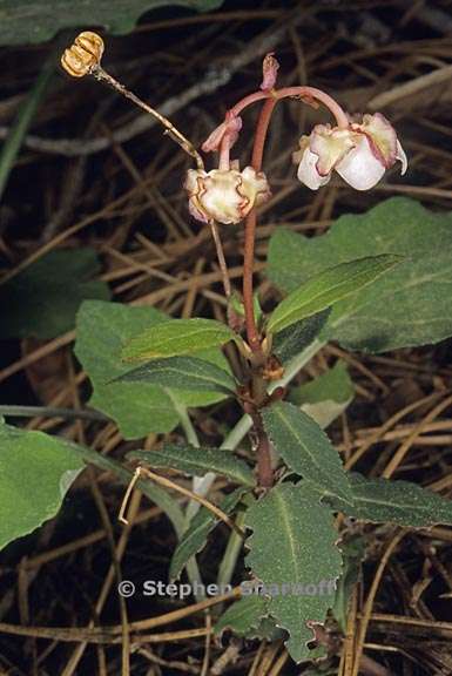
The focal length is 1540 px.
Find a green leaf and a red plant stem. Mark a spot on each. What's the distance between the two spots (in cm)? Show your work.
Green leaf: pixel (295, 559), depth: about 25.5 cm
Red plant stem: pixel (253, 229), depth: about 24.8 cm
Difference across the image: about 5.5 cm
Depth difference = 25.5 - 24.8 = 0.7 cm
Straight-line distance = sqrt(difference across the image^2 + depth difference^2) = sqrt(5.5^2 + 0.7^2) = 5.5 cm
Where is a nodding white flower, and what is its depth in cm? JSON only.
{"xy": [349, 153], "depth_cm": 24.1}
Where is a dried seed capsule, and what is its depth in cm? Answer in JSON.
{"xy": [82, 54], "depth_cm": 24.5}
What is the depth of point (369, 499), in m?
0.271
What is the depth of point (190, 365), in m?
0.271
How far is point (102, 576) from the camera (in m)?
0.321
